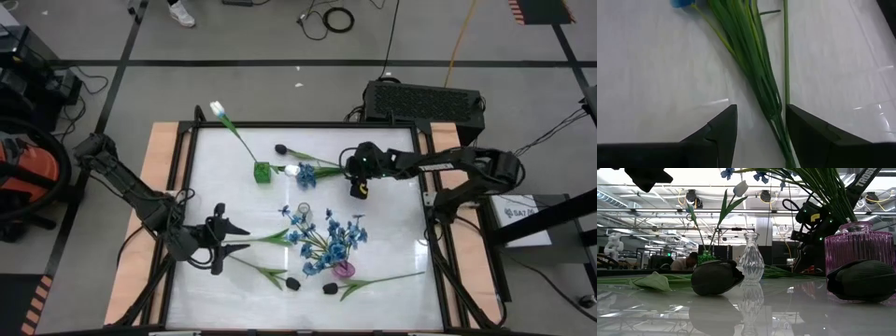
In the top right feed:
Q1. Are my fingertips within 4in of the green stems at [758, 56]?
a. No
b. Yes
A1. b. Yes

